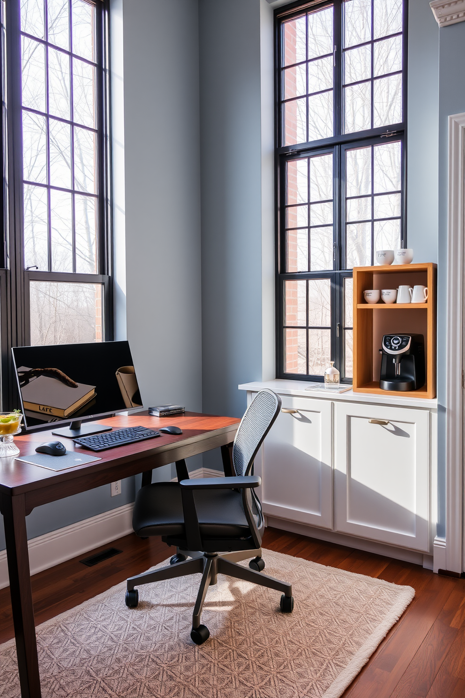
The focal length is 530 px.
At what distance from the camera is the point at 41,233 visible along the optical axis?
8.86 ft

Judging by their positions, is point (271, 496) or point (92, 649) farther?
point (271, 496)

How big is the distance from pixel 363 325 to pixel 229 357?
97 cm

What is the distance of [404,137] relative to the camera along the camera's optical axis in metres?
2.89

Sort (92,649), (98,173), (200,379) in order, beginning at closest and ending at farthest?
(92,649) → (98,173) → (200,379)

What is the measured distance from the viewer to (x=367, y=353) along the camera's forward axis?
9.71 feet

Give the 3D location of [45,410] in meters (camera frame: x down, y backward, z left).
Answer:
(0.26, -2.25, 0.80)

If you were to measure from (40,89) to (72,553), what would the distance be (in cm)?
241

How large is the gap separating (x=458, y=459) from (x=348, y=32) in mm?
2517

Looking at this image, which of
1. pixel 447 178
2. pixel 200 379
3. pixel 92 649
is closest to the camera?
pixel 92 649

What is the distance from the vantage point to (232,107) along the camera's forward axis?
340cm

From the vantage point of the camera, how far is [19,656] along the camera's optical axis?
1682 mm

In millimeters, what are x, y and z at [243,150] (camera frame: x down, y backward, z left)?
(-1265, -3357, -67)

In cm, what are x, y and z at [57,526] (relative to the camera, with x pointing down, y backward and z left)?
(92, -271, 90)

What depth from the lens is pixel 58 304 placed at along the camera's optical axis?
279 cm

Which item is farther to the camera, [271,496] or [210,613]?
[271,496]

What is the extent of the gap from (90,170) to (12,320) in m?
1.01

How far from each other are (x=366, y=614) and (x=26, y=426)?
161 centimetres

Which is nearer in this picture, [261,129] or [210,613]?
[210,613]

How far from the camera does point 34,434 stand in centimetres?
238

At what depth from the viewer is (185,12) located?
3.43 meters

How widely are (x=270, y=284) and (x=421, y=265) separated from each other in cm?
107

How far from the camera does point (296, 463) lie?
2.95 meters
